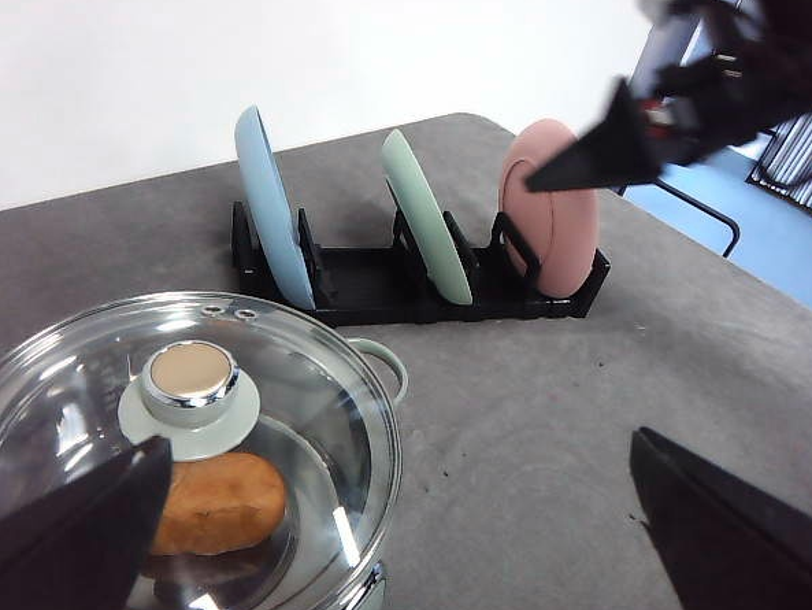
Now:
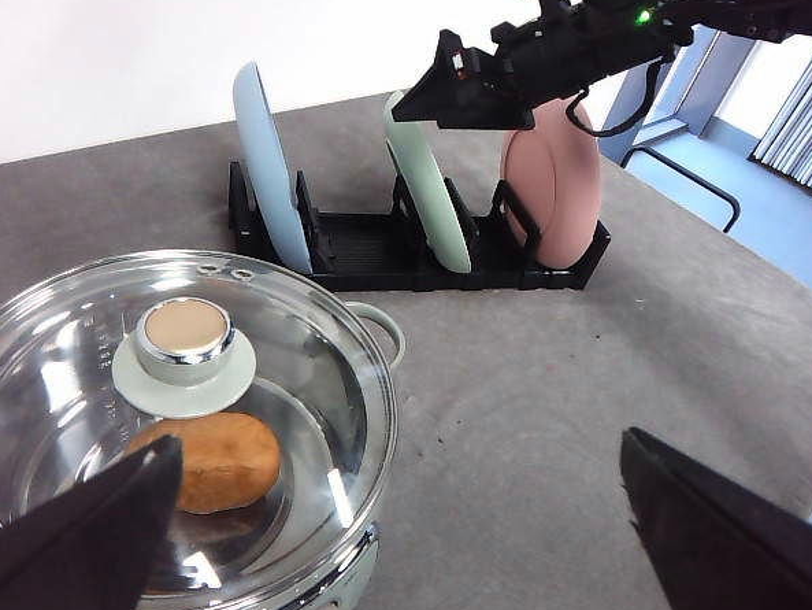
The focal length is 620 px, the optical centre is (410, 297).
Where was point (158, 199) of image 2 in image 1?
[162, 240]
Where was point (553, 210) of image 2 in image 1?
[552, 240]
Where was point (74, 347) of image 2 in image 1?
[81, 391]
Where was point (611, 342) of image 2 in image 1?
[614, 369]
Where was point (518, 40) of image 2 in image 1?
moved
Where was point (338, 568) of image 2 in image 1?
[345, 609]
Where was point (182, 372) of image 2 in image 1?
[188, 415]
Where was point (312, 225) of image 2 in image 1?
[314, 261]
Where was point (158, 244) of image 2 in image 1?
[163, 285]
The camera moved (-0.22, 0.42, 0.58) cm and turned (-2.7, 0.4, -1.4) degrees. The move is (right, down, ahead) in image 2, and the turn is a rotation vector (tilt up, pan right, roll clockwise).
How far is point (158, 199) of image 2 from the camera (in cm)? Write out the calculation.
Same point in image 1: (162, 240)
Lens distortion: small
With the camera's turn undone = (162, 240) rotated by (2.7, -0.4, 1.4) degrees = (157, 204)
Parallax in y = 204 - 199 = 5 px, too small to triangulate
Depth by eye ≈ 70.0 cm
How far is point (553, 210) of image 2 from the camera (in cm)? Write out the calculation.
Same point in image 1: (552, 240)
Lens distortion: small
With the camera's turn undone = (552, 240) rotated by (2.7, -0.4, 1.4) degrees = (550, 214)
Parallax in y = 214 - 210 = 4 px, too small to triangulate
Depth by eye ≈ 64.6 cm
